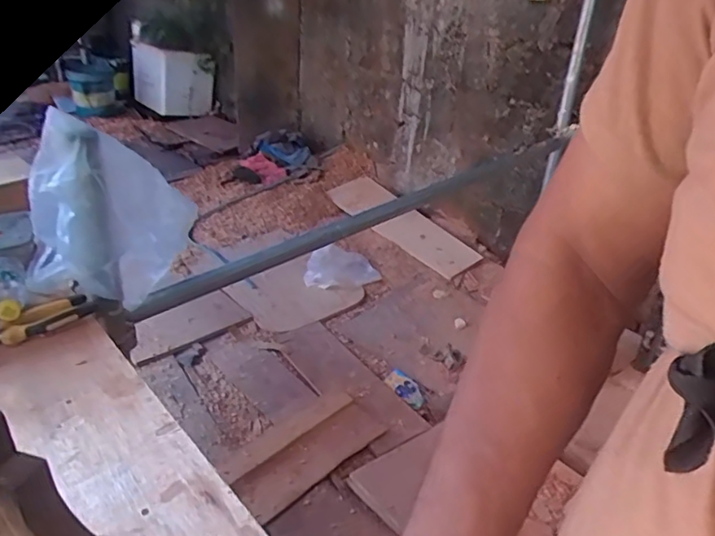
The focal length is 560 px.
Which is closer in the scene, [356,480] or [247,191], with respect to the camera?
[356,480]

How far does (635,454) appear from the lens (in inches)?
9.62

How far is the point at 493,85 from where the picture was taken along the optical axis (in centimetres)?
231.9

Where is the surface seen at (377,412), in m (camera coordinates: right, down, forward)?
(0.061, 0.438, 1.712)

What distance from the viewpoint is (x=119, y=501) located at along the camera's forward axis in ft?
1.95

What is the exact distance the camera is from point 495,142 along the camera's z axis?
2.38m

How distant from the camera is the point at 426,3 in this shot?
239.1 cm

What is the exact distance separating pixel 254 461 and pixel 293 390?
0.31 m

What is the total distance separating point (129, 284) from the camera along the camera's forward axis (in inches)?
42.54

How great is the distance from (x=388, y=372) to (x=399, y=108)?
1378 mm

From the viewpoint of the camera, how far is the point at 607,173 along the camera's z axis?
27.8cm

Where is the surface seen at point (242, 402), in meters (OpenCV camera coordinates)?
(-0.352, 0.411, 1.724)

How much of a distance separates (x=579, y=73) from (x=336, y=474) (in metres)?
1.53

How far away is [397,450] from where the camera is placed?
5.175 feet

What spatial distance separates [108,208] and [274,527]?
85.7cm

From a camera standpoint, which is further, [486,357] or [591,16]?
[591,16]

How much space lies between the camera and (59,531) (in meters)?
0.30

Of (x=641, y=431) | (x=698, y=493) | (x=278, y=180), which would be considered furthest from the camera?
(x=278, y=180)

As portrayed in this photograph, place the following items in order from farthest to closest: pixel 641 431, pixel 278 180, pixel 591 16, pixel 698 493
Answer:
pixel 278 180 → pixel 591 16 → pixel 641 431 → pixel 698 493

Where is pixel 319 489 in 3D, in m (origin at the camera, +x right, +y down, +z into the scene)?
(-0.098, 0.572, 1.461)

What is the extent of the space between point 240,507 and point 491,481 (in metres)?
0.36

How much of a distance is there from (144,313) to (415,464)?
32.90 inches

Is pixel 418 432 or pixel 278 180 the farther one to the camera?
pixel 278 180
